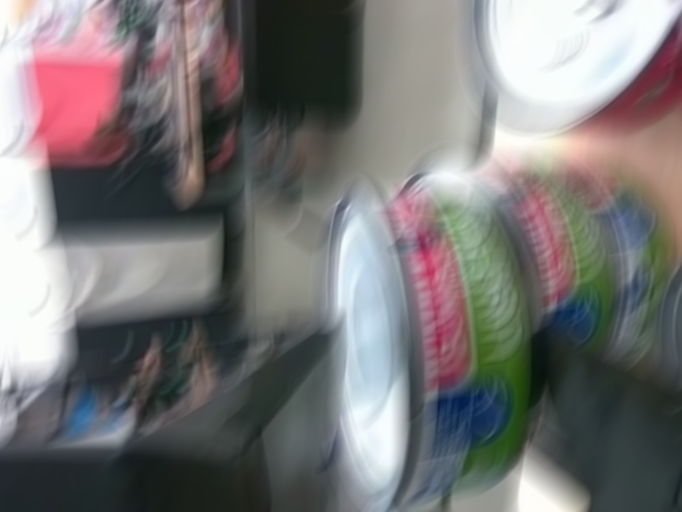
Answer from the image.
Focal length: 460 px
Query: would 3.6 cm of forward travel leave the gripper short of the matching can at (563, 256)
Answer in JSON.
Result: {"answer": false}
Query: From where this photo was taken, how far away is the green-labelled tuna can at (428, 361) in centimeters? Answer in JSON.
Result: {"answer_cm": 9.3}
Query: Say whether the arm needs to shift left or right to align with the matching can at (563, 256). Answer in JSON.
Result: {"answer": "right"}
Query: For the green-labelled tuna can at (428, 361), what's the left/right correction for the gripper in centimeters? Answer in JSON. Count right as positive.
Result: {"right_cm": -0.4}
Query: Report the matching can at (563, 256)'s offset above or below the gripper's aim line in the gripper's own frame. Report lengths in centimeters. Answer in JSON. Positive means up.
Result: {"up_cm": 1.4}
